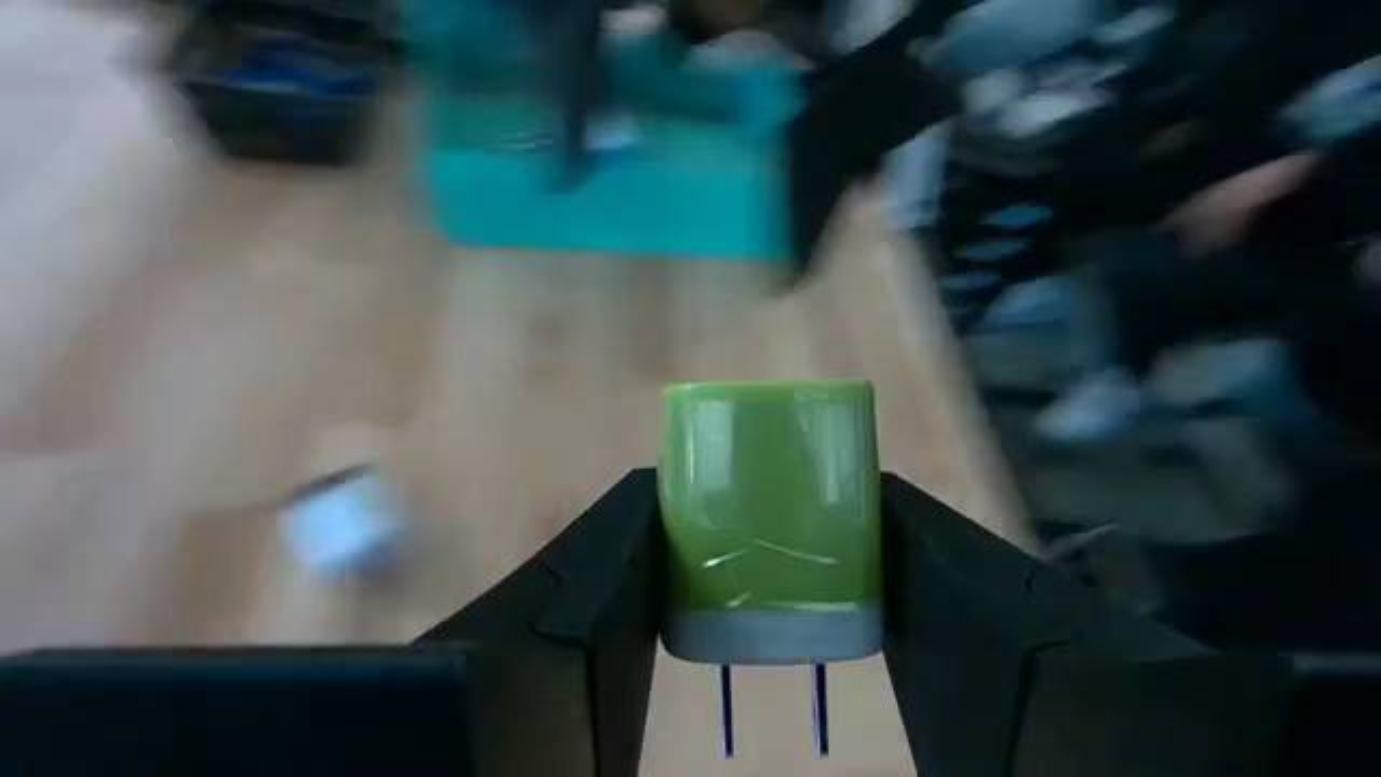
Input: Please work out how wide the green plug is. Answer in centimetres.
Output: 2.8 cm
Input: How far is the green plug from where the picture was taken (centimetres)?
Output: Roughly 8.7 cm.
